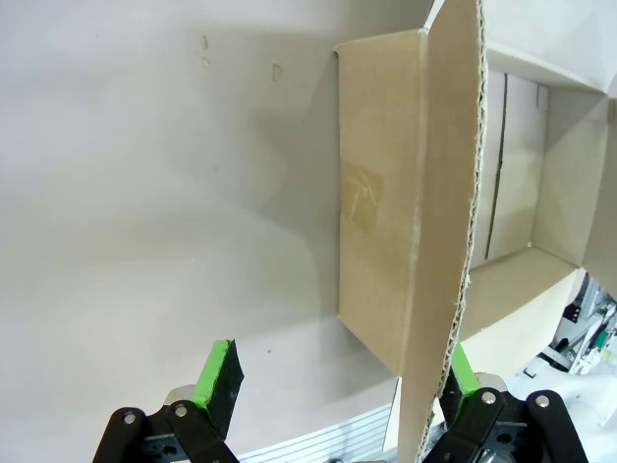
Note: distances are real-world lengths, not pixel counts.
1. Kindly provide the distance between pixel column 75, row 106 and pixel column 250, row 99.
About 125 mm.
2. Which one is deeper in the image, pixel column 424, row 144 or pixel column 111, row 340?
Pixel column 111, row 340.
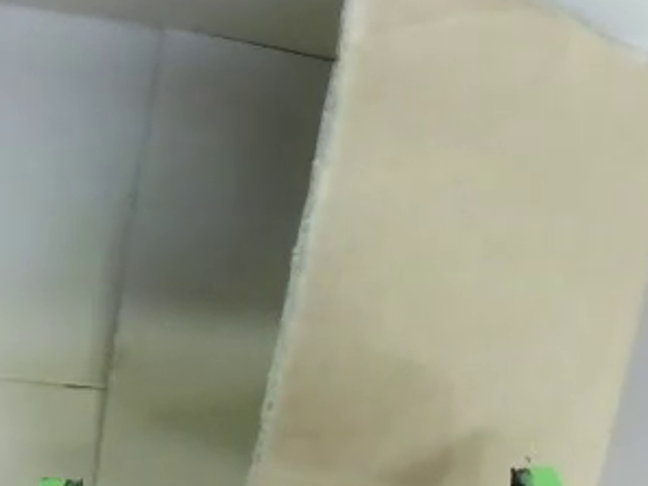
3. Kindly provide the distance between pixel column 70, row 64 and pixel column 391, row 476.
About 169 mm.
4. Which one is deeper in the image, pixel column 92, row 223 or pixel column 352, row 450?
Pixel column 92, row 223.
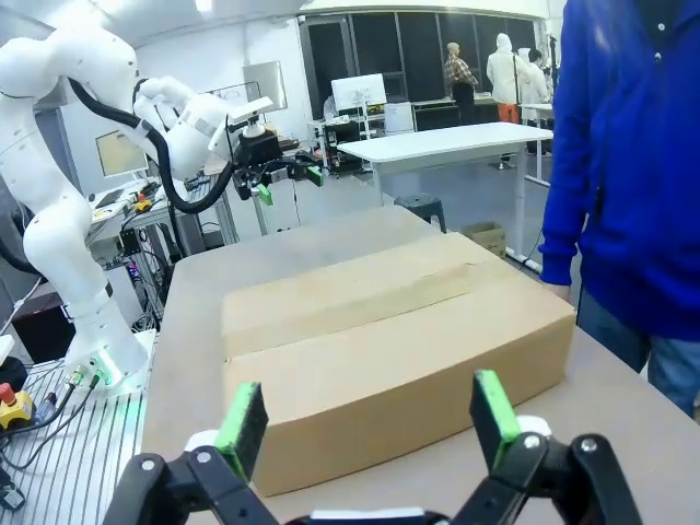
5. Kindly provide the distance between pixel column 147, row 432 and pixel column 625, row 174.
About 678 mm.
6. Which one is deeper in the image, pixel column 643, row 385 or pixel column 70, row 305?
Pixel column 70, row 305.
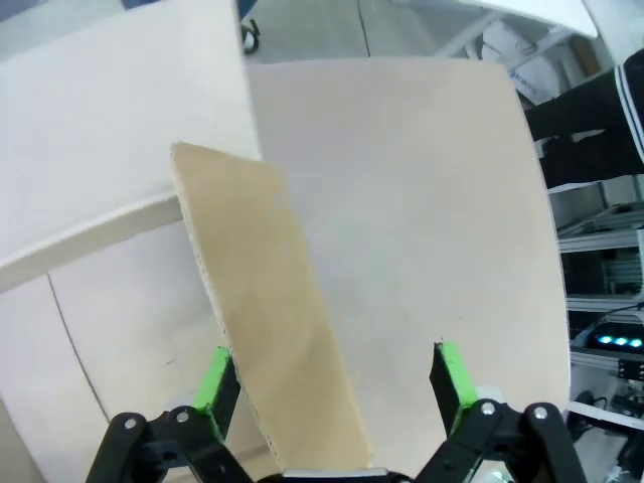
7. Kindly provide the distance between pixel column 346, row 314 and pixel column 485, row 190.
About 245 mm.
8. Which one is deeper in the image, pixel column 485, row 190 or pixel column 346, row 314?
Pixel column 485, row 190.
